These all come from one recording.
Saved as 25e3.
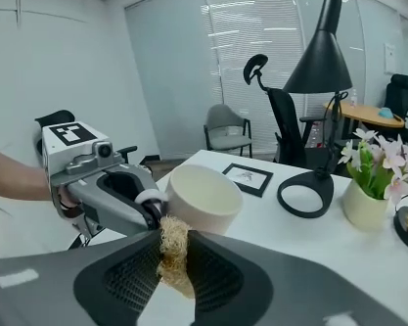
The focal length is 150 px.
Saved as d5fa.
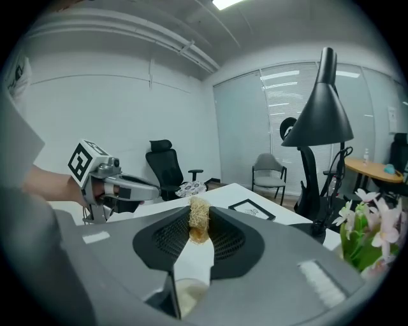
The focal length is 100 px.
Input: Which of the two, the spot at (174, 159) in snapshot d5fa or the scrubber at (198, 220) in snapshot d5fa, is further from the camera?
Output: the spot at (174, 159) in snapshot d5fa
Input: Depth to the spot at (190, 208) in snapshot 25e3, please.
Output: 0.11m
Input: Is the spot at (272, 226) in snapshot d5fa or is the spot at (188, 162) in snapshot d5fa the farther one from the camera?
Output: the spot at (188, 162) in snapshot d5fa
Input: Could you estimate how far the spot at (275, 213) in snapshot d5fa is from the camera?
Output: 0.28m
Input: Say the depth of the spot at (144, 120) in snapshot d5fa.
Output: 1.19m
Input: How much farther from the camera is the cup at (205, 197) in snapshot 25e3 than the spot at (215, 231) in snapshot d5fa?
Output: 0.04m
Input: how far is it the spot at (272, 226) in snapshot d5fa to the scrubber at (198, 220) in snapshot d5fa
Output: 0.07m
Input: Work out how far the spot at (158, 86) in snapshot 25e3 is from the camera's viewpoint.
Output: 1.78m
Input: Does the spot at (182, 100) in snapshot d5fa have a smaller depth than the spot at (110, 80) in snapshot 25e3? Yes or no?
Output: no
